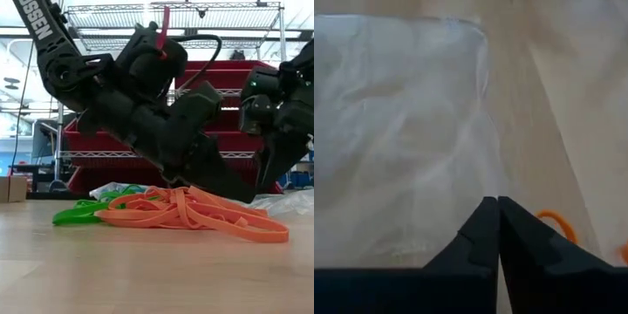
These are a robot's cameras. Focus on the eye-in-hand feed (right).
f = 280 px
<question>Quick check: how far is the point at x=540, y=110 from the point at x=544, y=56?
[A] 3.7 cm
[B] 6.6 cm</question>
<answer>[B]</answer>
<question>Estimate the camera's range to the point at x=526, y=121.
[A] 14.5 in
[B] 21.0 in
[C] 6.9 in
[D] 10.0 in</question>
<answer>[C]</answer>
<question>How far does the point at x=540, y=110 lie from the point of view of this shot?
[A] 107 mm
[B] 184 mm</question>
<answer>[B]</answer>
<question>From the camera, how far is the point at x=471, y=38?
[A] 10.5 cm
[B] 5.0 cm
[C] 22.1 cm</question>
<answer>[C]</answer>
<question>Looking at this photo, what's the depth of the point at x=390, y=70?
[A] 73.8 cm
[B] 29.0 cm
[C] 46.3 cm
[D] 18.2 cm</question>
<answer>[D]</answer>
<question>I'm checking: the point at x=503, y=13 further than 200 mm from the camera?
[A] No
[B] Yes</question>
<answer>[B]</answer>
